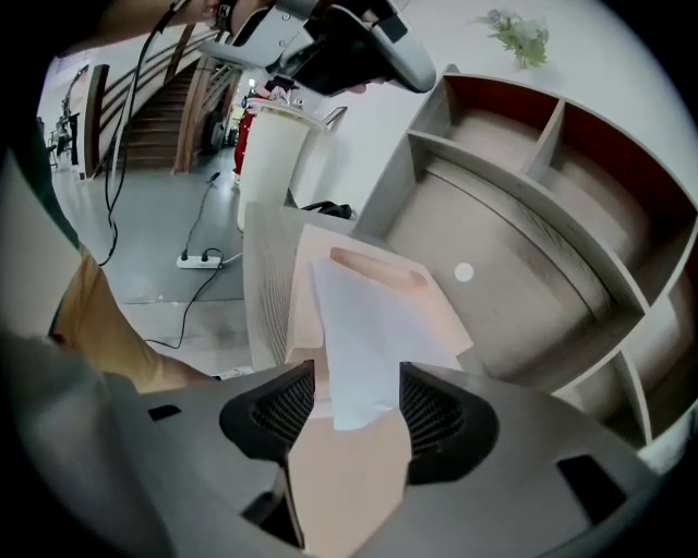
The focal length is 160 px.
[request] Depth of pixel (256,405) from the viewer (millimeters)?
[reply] around 48 mm
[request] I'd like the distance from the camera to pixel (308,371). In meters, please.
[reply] around 0.086 m
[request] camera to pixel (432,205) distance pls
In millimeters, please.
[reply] around 442 mm
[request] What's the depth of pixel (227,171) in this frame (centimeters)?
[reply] around 158.8 cm
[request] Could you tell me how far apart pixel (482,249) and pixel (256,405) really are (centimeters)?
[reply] around 47.8 cm
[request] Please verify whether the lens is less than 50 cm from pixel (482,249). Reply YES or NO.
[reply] YES
